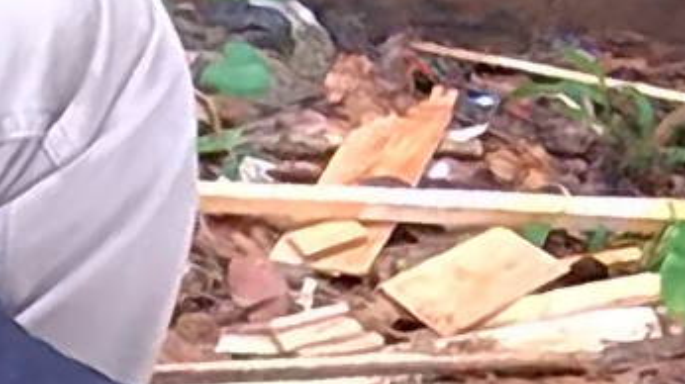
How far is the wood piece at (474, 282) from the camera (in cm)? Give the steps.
Edge pixels: (380, 287), (568, 262)
Real span ≈ 18.7 cm
Span in the image = √((568 − 380)² + (287 − 262)²) = 190 px
Focal length ≈ 1130 px
Distance from the camera = focal length × real span / span in the image = 1130 × 18.7 / 190 = 111.2 cm
